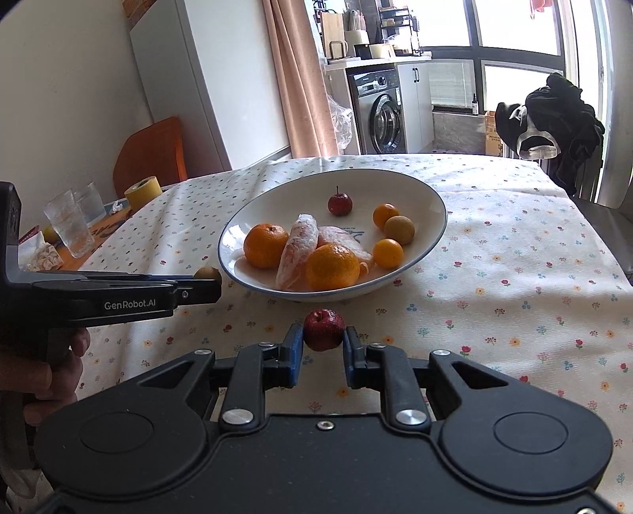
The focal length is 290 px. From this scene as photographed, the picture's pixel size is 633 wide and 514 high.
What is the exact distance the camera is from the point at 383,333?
19.9 cm

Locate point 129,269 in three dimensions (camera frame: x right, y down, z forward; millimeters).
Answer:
(-266, 12, 339)

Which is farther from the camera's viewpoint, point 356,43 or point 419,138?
point 419,138

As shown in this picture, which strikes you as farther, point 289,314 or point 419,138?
point 419,138

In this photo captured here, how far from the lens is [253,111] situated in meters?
1.05

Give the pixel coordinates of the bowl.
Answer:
[431, 221]

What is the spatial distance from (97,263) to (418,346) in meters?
0.47

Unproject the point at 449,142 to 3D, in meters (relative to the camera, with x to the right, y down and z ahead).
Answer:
(1.198, -1.137, 2.505)

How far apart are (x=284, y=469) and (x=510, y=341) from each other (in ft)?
0.60

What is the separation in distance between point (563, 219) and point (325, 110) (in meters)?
1.21

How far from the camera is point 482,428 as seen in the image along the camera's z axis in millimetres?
48

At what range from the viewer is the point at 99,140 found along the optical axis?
98.5 cm

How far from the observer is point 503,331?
0.17m

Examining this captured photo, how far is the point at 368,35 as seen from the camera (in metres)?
2.18

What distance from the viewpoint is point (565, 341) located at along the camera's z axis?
0.490 ft

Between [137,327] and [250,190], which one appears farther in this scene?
[250,190]

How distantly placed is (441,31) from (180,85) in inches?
94.08

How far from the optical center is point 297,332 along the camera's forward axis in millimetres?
119
